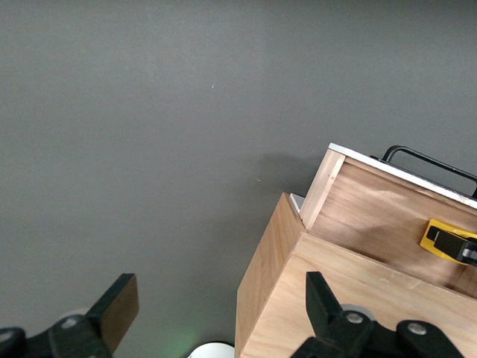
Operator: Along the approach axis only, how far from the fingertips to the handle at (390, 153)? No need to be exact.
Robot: 11in
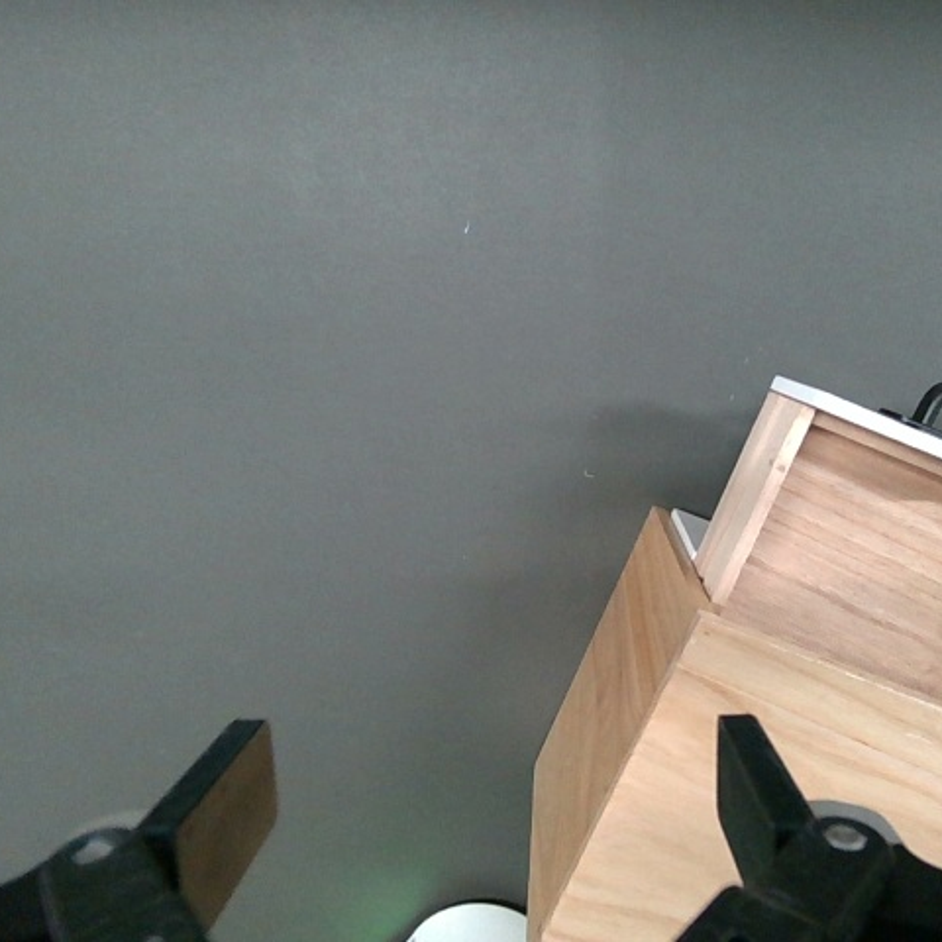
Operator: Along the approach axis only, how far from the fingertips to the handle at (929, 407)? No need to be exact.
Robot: 11in
